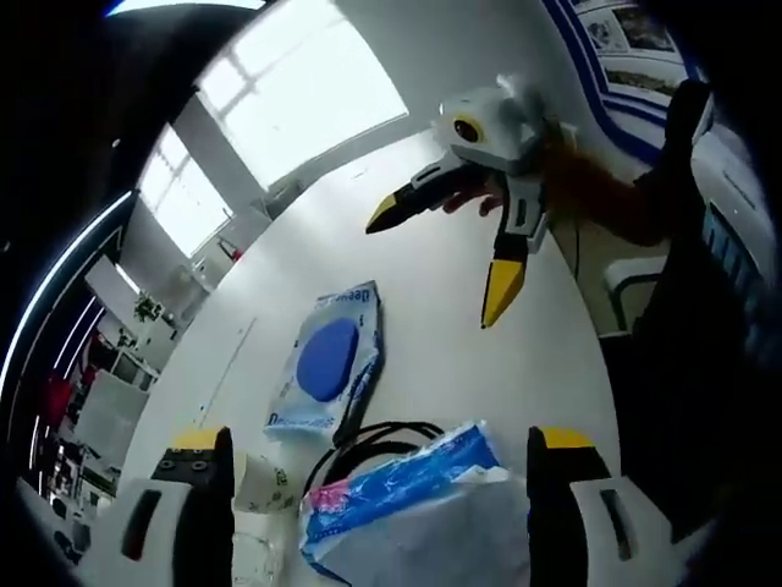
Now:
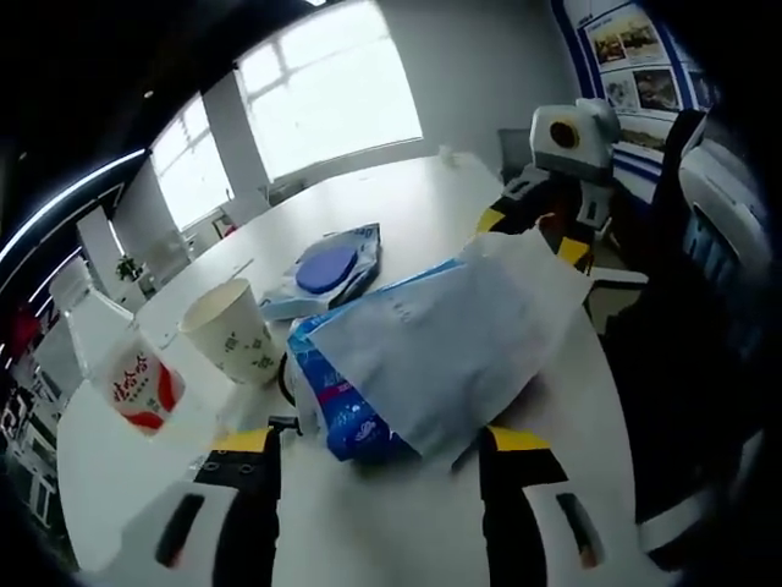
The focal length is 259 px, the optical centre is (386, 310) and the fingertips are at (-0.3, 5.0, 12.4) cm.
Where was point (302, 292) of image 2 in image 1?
[307, 399]
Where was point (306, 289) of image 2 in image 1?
[310, 394]
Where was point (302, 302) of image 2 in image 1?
[308, 432]
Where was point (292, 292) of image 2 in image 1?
[297, 398]
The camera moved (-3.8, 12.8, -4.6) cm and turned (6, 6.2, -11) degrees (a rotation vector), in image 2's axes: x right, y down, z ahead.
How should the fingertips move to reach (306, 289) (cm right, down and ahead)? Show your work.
Match in image 1: (310, 394)
Lens distortion: small
Without the rotation = (310, 394) rotated by (-6, -6.2, 11) degrees = (256, 409)
Parallax in y = 409 − 289 = 120 px
Pixels from centre = 409 − 310 = 99 px
Depth = (focal length × move down − pixels from centre × move ahead) / parallax = (259 × 12.8 − 99 × (-4.6)) / 120 = (3315.2 − (-455.4)) / 120 = 3770.6 / 120 = 31.4 cm
Right of the camera ≈ -10.1 cm
Down from the camera ≈ -2.7 cm
From the fingertips = (right, down, depth) − fingertips = (-10.1, -2.7, 31.4) − (-0.3, 5.0, 12.4) = (-9.8, -7.7, 19.0) cm
Between the fingers? no
